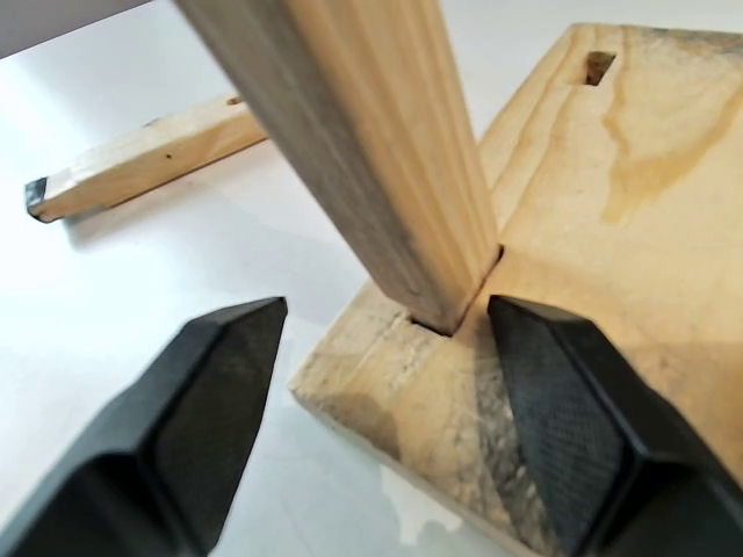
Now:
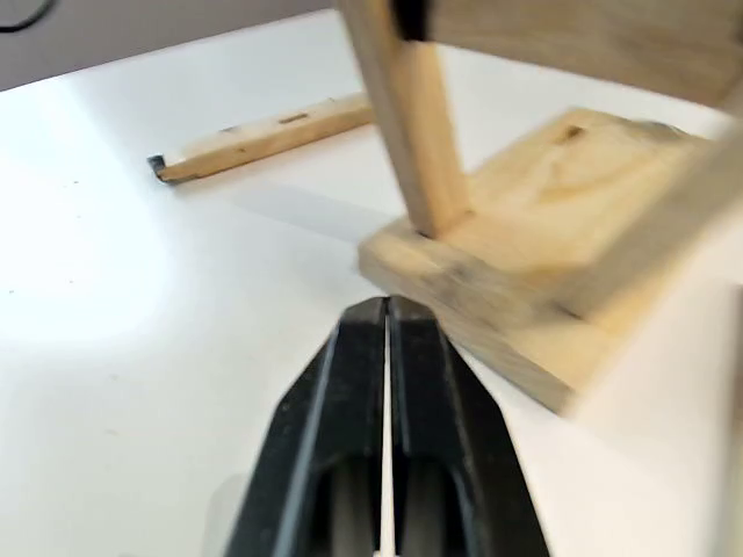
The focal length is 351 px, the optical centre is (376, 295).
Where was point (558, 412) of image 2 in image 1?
out of view
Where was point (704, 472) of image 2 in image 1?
out of view
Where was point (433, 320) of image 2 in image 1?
on the gripper
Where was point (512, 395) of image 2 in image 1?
out of view
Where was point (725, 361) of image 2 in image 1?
out of view
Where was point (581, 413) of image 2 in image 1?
out of view
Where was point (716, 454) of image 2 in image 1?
out of view
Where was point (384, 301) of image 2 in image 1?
on the gripper
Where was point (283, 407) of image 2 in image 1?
on the gripper
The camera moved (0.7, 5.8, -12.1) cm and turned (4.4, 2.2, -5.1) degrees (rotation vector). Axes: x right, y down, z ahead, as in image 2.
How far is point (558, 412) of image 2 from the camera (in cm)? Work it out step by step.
Same point in image 1: out of view, so can't triangulate
Depth by eye: about 15.2 cm
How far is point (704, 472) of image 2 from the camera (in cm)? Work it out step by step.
Same point in image 1: out of view, so can't triangulate
Depth by eye: about 13.3 cm
